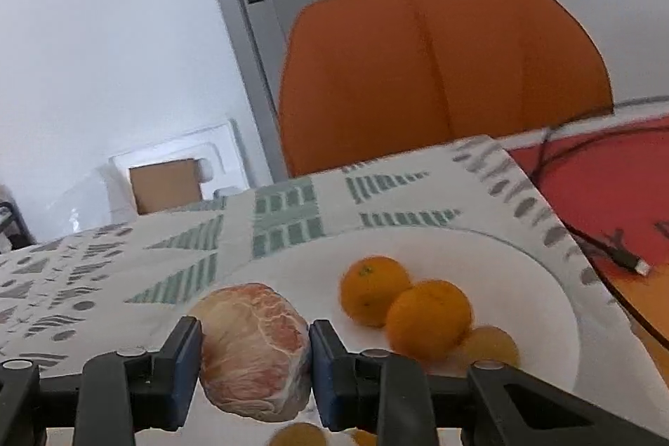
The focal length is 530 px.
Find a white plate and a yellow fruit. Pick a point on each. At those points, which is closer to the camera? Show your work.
White plate: pixel (514, 296), depth ≈ 21.8 cm
Yellow fruit: pixel (373, 284), depth ≈ 25.8 cm
Compare the depths: 21.8 < 25.8
Closer to the camera: white plate
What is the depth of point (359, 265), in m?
0.269
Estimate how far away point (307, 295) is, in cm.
28.9
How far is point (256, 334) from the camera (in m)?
0.122
